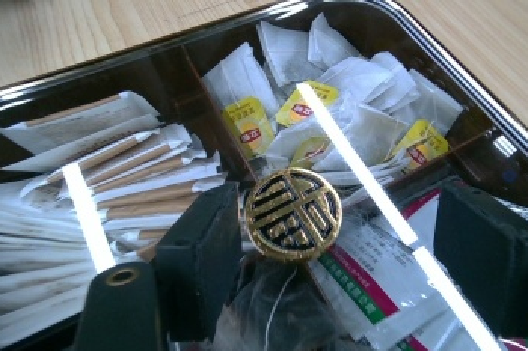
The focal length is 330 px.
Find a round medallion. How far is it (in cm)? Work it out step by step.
Location: (293, 205)
Endpoints: (293, 167), (293, 259)
Apparent span = 259 - 167 = 92 px
Real span ~ 3.5 cm
Depth = focal length * real span / apparent span = 330 * 3.5 / 92 = 12.6 cm
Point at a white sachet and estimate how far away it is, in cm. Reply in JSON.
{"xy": [331, 48], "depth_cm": 20.4}
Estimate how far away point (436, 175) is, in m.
0.19
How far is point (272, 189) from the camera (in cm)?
12.5
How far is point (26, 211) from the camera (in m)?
0.15
